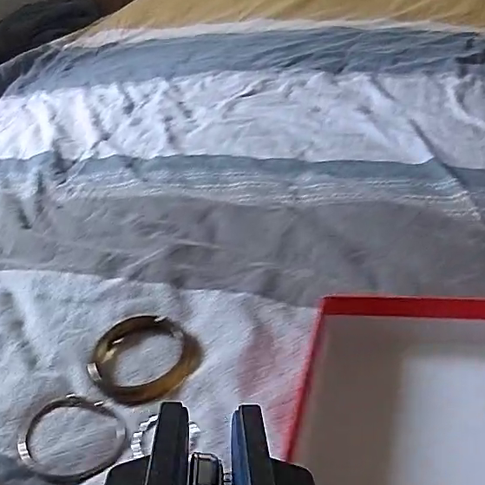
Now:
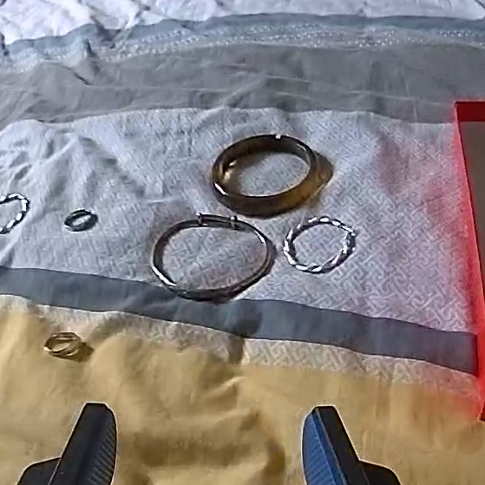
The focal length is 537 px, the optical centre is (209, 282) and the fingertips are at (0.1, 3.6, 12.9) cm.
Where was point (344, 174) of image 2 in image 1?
[209, 367]
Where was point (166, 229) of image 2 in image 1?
[42, 406]
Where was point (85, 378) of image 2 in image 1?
out of view
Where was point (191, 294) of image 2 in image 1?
[45, 476]
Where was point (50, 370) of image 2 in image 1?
out of view
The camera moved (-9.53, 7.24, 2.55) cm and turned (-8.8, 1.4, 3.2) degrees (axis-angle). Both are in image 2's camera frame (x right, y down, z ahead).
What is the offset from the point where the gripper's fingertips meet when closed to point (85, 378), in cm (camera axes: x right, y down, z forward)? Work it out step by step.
Match in image 1: out of view, so can't triangulate
Depth by eye ≈ 26.8 cm
Right of the camera ≈ -6.4 cm
Down from the camera ≈ 4.9 cm
From the fingertips = (right, down, depth) − fingertips = (-6.4, 4.9, 26.8) − (0.1, 3.6, 12.9) = (-6.5, 1.3, 13.9) cm
Between the fingers? no
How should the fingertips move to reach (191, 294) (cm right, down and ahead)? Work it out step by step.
Match in image 1: (45, 476)
Lens distortion: too large to triangulate
Depth by eye ≈ 29.8 cm
Right of the camera = (x − centre x) × depth ÷ focal length = (191 − 209) × 29.8 ÷ 537 = -1.0 cm
Down from the camera = (y − centre y) × depth ÷ focal length = (294 − 282) × 29.8 ÷ 537 = 0.7 cm
From the fingertips = (right, down, depth) − fingertips = (-1.0, 0.7, 29.8) − (0.1, 3.6, 12.9) = (-1.1, -2.9, 16.9) cm
Between the fingers? no
